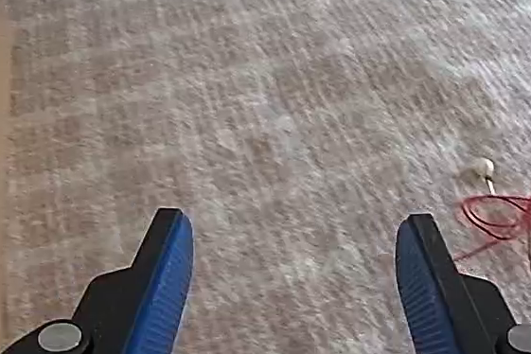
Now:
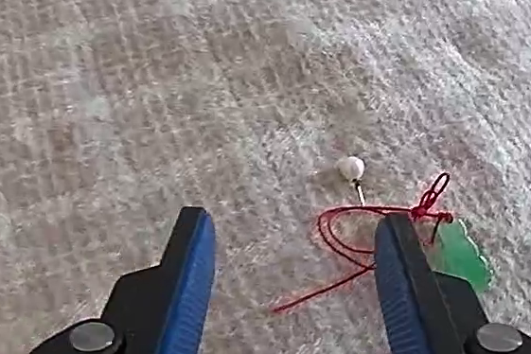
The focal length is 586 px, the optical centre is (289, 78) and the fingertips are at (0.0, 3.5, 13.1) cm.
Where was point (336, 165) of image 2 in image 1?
[471, 166]
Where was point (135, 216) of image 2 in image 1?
[324, 201]
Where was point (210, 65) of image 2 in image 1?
[370, 92]
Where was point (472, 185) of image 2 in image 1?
out of view
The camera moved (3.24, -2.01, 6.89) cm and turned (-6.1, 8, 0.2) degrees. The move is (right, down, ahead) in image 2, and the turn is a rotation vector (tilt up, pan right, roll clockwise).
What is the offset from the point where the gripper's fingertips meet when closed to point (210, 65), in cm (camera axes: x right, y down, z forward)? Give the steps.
In image 1: (370, 92)
Lens distortion: small
Corrected for the turn = (370, 92) rotated by (6.1, -8, -0.2) degrees = (288, 29)
Disparity in x = 288 - 210 = 78 px
Pixels from centre = 288 - 289 = -1 px
Depth = (focal length × move right - pixels from centre × move ahead) / disparity = (586 × 3.24 - (-1) × 6.89) / 78 = (1898.64 - (-6.89)) / 78 = 1905.53 / 78 = 24.4 cm
Right of the camera = (x - centre x) × depth / focal length = (210 - 289) × 24.4 / 586 = -3.3 cm
Down from the camera = (y - centre y) × depth / focal length = (65 - 78) × 24.4 / 586 = -0.5 cm
From the fingertips = (right, down, depth) - fingertips = (-3.3, -0.5, 24.4) - (0.0, 3.5, 13.1) = (-3.3, -4.0, 11.3) cm
If I closed now, would that point be between the fingertips? no
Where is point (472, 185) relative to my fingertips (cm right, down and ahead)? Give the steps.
In image 1: out of view, so can't triangulate
Estimated depth ≈ 22.6 cm
Right of the camera ≈ 7.4 cm
Down from the camera ≈ 4.4 cm
From the fingertips = (right, down, depth) - fingertips = (7.4, 4.4, 22.6) - (0.0, 3.5, 13.1) = (7.4, 0.9, 9.5) cm
If I closed now, would that point be between the fingertips? no
